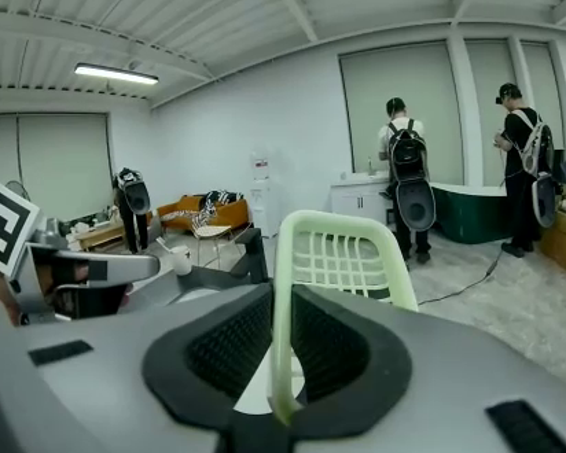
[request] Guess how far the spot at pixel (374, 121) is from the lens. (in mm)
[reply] 2405
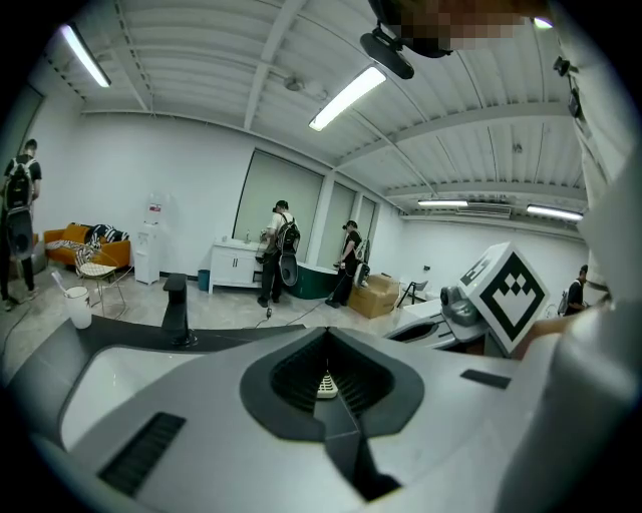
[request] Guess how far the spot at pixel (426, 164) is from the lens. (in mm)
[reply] 2191
